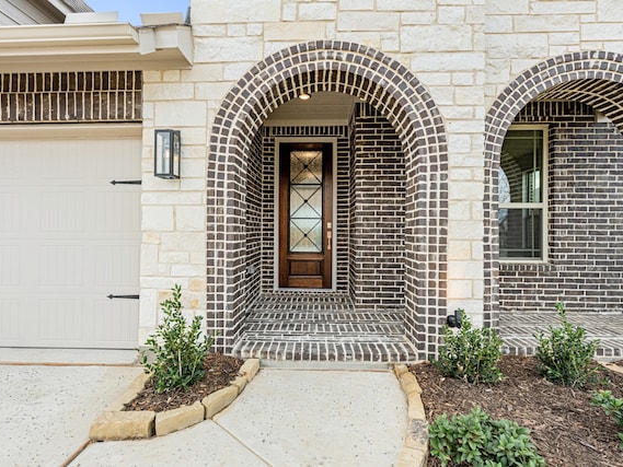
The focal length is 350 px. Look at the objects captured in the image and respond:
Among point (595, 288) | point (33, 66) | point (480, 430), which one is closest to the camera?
point (480, 430)

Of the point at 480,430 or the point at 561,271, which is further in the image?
the point at 561,271

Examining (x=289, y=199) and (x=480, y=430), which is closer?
(x=480, y=430)

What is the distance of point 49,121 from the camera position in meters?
3.01

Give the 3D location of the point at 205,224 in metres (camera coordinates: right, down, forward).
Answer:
(-0.89, -0.07, 2.89)

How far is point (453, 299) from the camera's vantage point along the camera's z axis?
2.84 m

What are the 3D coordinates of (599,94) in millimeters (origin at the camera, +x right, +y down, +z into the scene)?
(2650, -1280, 3233)

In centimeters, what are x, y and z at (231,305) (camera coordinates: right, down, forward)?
(-67, 61, 291)

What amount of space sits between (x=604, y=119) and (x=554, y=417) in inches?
148

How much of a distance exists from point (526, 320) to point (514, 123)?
2348 millimetres

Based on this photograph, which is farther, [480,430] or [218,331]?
[218,331]

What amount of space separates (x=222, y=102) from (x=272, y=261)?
2.59 m

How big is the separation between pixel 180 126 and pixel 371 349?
8.03 feet

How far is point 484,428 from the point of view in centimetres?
177

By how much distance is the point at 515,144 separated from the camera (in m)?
4.37

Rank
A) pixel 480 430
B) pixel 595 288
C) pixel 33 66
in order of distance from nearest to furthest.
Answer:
pixel 480 430
pixel 33 66
pixel 595 288

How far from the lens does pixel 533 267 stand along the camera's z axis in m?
4.23

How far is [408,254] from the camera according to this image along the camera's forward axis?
317cm

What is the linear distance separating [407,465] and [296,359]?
1.29 m

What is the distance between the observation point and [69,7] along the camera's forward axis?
4.53m

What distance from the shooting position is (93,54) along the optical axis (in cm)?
266

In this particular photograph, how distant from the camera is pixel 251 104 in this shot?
2.88 meters

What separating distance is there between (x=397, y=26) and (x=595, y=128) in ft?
9.80
